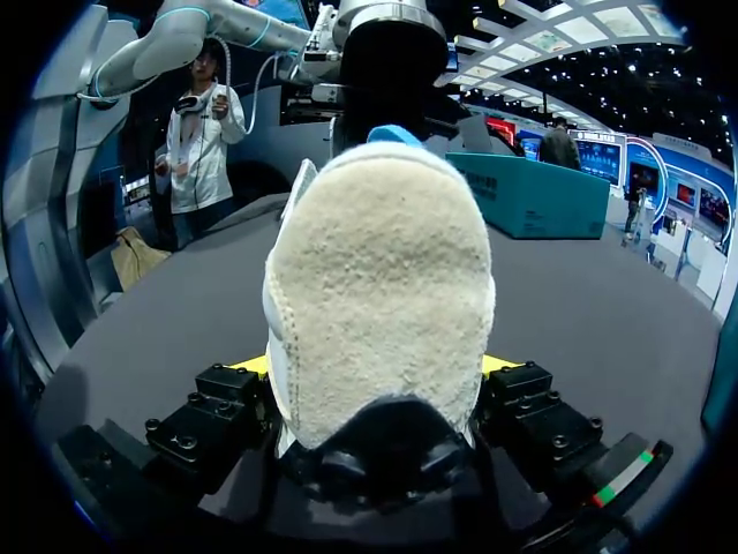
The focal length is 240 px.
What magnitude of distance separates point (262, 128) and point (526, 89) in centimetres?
562.0

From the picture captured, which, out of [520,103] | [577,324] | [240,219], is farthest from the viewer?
[520,103]

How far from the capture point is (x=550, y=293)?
0.703 feet

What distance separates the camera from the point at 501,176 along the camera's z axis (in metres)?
0.388

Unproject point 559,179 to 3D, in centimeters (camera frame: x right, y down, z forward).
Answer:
(33.0, -15.5, 32.4)

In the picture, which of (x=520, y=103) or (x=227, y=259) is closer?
(x=227, y=259)

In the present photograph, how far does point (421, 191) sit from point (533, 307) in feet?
0.678

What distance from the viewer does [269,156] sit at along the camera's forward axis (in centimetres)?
220.6

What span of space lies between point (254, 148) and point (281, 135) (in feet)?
1.090

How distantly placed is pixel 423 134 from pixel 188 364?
0.853 ft

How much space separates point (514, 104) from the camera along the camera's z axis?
3.922m

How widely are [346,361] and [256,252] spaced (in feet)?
1.063

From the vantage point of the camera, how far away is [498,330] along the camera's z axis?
0.566ft

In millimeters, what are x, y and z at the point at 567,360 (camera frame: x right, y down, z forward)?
(144, 70, 130)

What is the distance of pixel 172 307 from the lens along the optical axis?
0.195 metres

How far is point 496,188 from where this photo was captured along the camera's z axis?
411mm

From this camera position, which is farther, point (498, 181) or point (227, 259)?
point (498, 181)

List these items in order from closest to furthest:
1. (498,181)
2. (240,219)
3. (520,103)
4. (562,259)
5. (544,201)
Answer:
(562,259) → (544,201) → (498,181) → (240,219) → (520,103)

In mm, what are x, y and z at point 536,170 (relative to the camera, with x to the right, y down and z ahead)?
(268, -159, 318)

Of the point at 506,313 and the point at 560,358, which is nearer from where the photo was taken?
the point at 560,358

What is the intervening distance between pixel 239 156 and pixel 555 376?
2873 millimetres

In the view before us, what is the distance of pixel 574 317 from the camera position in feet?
0.565

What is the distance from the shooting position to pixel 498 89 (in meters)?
3.826
